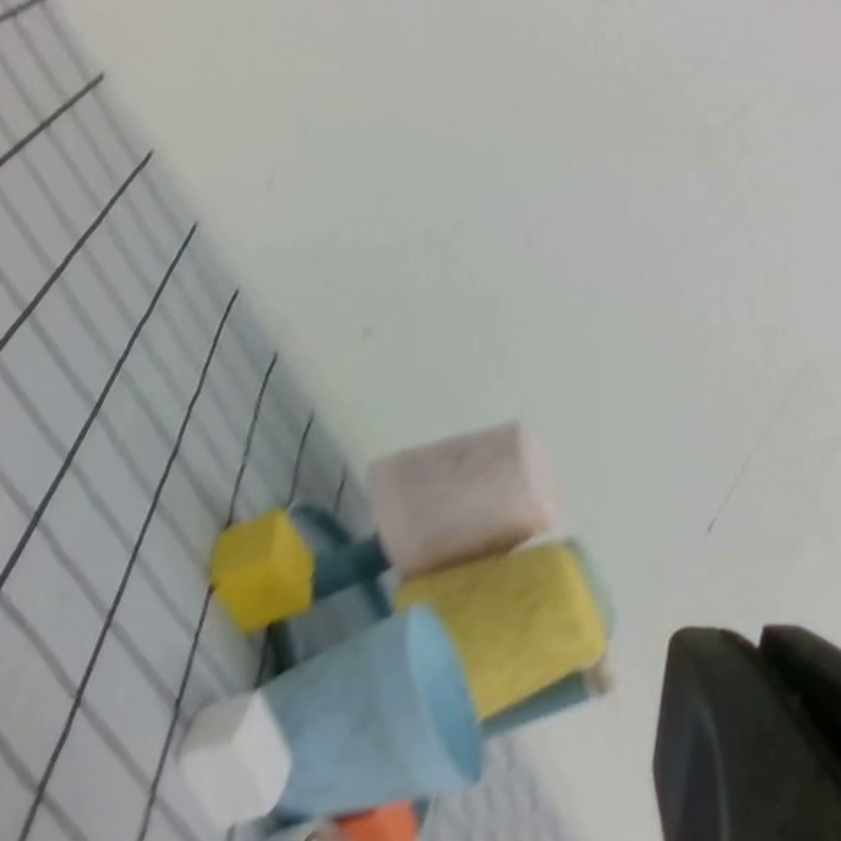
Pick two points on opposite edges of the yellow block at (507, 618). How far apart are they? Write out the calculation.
True size: about 6.7 cm
Edges: (457, 644), (585, 580)
Size in the image = sqrt((585 - 457)^2 + (644 - 580)^2) = 143 px
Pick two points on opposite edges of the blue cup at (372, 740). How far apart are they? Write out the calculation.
True size: about 6.7 cm
Edges: (353, 639), (384, 803)
Size in the image = sqrt((384 - 353)^2 + (803 - 639)^2) = 167 px
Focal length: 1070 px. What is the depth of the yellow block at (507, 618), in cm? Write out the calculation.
Depth = focal length * true size / size in the image = 1070 * 6.7 / 143 = 50.1 cm
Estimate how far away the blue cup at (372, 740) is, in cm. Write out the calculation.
Depth = focal length * true size / size in the image = 1070 * 6.7 / 167 = 42.9 cm
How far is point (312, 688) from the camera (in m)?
0.451
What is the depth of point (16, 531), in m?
0.375
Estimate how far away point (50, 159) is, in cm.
52.4
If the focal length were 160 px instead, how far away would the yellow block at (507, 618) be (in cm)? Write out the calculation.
Depth = focal length * true size / size in the image = 160 * 6.7 / 143 = 7.5 cm
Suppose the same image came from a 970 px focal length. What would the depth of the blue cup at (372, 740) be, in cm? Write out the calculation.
Depth = focal length * true size / size in the image = 970 * 6.7 / 167 = 38.9 cm
